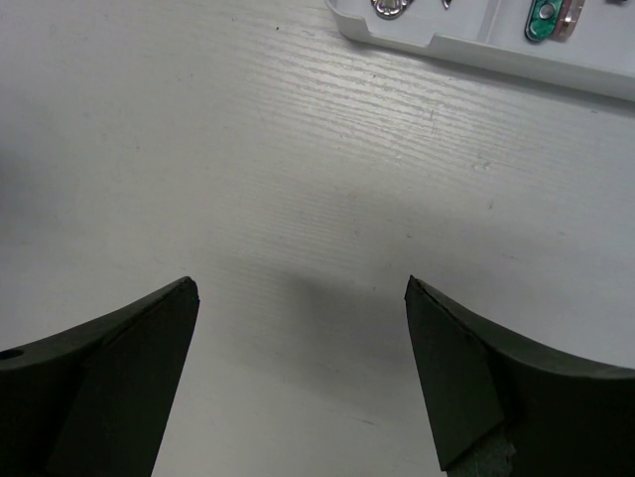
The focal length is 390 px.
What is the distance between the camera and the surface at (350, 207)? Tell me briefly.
Measured from the camera, the surface at (350, 207) is 23.2 centimeters away.

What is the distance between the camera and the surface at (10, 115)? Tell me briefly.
Measured from the camera, the surface at (10, 115) is 26.0 centimeters away.

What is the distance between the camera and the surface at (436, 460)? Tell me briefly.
Measured from the camera, the surface at (436, 460) is 25.5 centimeters away.

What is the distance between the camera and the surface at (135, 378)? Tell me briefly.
Measured from the camera, the surface at (135, 378) is 9.8 centimeters away.

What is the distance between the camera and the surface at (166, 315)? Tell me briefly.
Measured from the camera, the surface at (166, 315) is 11.8 centimeters away.

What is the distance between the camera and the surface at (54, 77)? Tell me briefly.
Measured from the camera, the surface at (54, 77) is 24.9 centimeters away.

